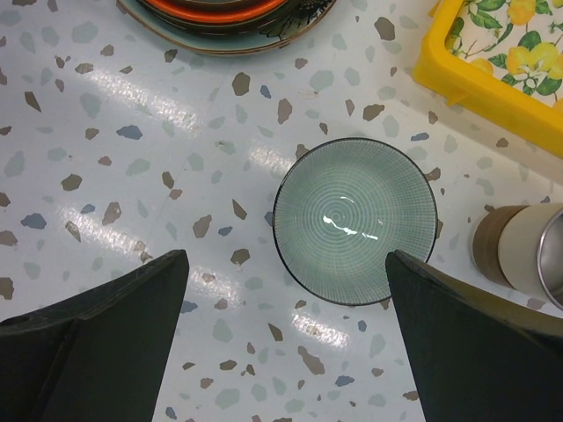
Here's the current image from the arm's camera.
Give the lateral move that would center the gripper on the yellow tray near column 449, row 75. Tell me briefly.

111 mm right or so.

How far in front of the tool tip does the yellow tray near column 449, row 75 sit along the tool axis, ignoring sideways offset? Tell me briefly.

Roughly 142 mm.

